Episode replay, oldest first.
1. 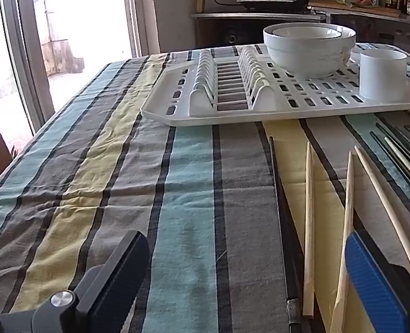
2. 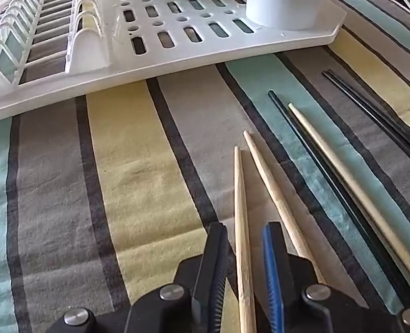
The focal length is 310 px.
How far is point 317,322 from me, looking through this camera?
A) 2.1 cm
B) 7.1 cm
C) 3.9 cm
B
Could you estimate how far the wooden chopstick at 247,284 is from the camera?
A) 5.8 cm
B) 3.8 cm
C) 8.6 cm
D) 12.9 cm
D
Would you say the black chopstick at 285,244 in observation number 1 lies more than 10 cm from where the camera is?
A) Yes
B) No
A
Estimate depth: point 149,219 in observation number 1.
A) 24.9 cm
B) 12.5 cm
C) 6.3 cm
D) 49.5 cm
A
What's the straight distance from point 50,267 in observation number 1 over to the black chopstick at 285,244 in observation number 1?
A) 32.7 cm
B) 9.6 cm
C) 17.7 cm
C
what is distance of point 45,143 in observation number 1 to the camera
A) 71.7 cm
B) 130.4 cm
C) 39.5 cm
C
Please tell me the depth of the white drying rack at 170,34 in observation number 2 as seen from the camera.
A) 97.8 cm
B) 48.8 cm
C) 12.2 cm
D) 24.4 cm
D
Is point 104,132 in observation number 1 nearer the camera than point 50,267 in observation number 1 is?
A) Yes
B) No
B
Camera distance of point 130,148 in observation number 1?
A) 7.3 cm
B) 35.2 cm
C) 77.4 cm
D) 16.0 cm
B
